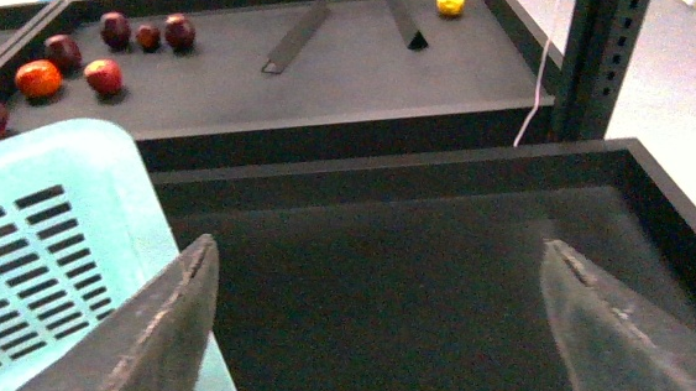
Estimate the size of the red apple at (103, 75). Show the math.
Actual span ≈ 7.4 cm
Endpoints: (103, 60), (103, 94)
Apparent span = 94 - 60 = 34 px
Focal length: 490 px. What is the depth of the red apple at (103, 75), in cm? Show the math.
Depth = focal length · actual span / apparent span = 490 · 7.4 / 34 = 106.6 cm
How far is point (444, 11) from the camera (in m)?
1.213
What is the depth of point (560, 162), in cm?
69.7
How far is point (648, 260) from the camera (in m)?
0.621
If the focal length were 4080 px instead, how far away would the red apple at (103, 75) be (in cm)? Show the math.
Depth = focal length · actual span / apparent span = 4080 · 7.4 / 34 = 888.0 cm
